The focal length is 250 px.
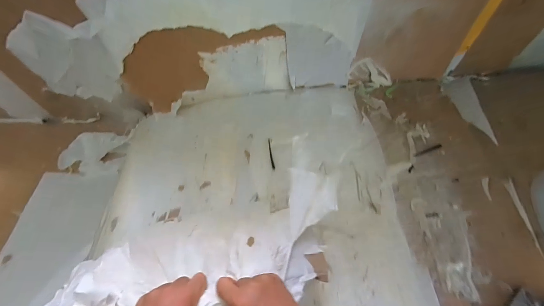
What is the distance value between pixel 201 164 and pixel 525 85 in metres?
0.89

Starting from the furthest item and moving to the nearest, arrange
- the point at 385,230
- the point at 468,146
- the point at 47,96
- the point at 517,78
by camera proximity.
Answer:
the point at 47,96 → the point at 517,78 → the point at 468,146 → the point at 385,230

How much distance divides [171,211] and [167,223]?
2.9 centimetres

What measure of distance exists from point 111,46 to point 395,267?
2.556 feet

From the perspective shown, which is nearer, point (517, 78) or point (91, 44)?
point (91, 44)

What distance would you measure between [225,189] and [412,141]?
44.7 centimetres

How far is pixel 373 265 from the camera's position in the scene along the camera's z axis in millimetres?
460

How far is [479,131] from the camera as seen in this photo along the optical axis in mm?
574

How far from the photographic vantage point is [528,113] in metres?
0.61

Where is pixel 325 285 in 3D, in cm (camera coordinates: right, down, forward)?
(9.8, 24.4, 45.0)

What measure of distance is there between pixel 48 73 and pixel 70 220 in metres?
0.42

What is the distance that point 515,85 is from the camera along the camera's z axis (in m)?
0.67

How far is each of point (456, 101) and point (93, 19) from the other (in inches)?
34.86

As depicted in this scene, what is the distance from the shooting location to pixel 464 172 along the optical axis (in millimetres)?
529

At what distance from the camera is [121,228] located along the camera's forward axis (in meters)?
0.53

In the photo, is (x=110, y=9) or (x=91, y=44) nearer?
(x=110, y=9)

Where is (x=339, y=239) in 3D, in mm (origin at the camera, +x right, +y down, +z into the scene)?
(132, 171, 484)

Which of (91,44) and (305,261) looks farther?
(91,44)

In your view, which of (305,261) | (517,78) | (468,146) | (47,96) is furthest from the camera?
(47,96)

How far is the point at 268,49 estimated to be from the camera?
1.997 ft

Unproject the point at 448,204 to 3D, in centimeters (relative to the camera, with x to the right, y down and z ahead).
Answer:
(36.0, 10.6, 50.4)

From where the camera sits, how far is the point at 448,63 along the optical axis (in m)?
0.62

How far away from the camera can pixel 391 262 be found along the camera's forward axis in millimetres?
461
